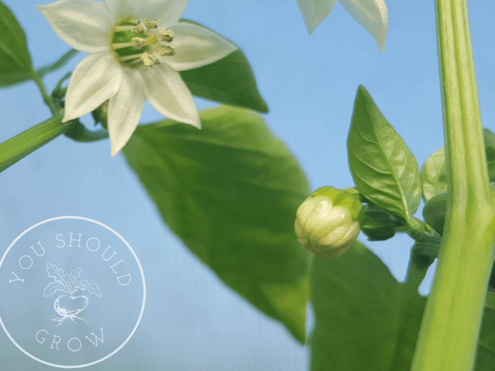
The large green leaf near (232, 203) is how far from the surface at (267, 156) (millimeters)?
9 mm.
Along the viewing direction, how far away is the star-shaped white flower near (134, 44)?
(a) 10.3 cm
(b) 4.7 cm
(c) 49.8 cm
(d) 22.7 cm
a
